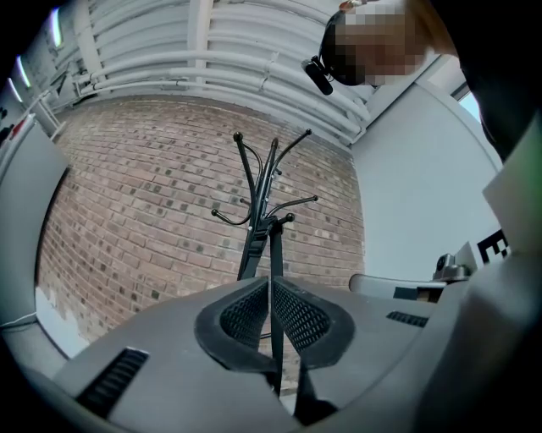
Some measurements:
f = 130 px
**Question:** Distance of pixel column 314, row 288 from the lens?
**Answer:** 0.083 meters

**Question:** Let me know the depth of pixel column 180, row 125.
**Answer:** 0.734 meters

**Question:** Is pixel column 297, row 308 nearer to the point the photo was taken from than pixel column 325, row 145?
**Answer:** yes

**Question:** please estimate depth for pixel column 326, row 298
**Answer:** 0.066 meters

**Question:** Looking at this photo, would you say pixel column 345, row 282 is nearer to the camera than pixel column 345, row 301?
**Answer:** no

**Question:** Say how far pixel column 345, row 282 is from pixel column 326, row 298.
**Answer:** 0.927 meters

